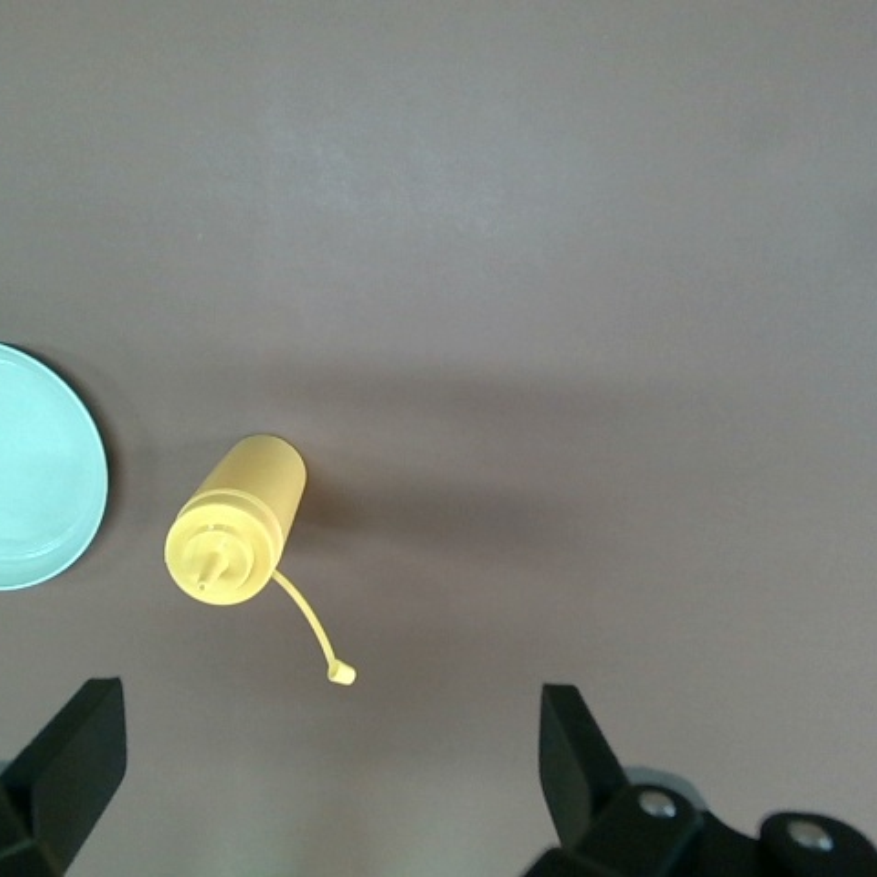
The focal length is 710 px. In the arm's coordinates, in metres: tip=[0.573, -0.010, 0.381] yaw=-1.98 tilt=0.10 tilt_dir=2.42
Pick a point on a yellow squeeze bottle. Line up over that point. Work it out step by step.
Yellow squeeze bottle: at (229, 534)
Going straight down, the gripper lands at: (382, 413)
Offset right in the image ≈ -0.078 m
Offset up in the image ≈ -0.036 m
Image right, in the arm's axes = (cos(yaw), sin(yaw)) = (cos(-1.98), sin(-1.98)) = (-0.398, -0.917)
Image up, in the arm's axes = (-sin(yaw), cos(yaw)) = (0.917, -0.398)
Move = offset right · image right + offset up · image up = -0.078 · (-0.398, -0.917) + (-0.036) · (0.917, -0.398) = (-0.002, 0.086) m
New position = tip + move = (0.573, -0.010) + (-0.002, 0.086) = (0.571, 0.076) m
Distance to move = √((-0.002)² + 0.086²) = 0.086 m
Already lined up (within 0.02 m)? 0.086 ≥ 0.02, so no
